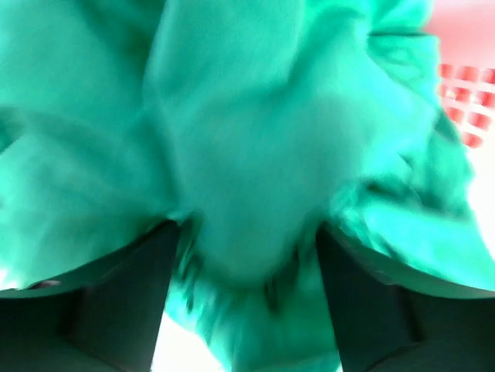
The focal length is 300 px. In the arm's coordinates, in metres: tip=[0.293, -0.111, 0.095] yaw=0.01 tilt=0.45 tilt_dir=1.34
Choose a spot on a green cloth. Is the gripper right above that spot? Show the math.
Green cloth: at (251, 122)
Going straight down, the gripper lands at: (246, 225)
Offset right in the picture ≈ 0.002 m
Offset up in the picture ≈ 0.054 m
Picture right, in the arm's axes = (cos(yaw), sin(yaw)) = (cos(0.01), sin(0.01)) = (1.000, 0.010)
Picture up, in the arm's axes = (-sin(yaw), cos(yaw)) = (-0.010, 1.000)
Move = offset right * picture right + offset up * picture up = 0.002 * (1.000, 0.010) + 0.054 * (-0.010, 1.000) = (0.001, 0.054) m
New position = tip + move = (0.293, -0.111) + (0.001, 0.054) = (0.294, -0.057) m
Distance to move = sqrt(0.001^2 + 0.054^2) = 0.054 m
Lined up (within 0.02 m)? 0.054 >= 0.02, so no
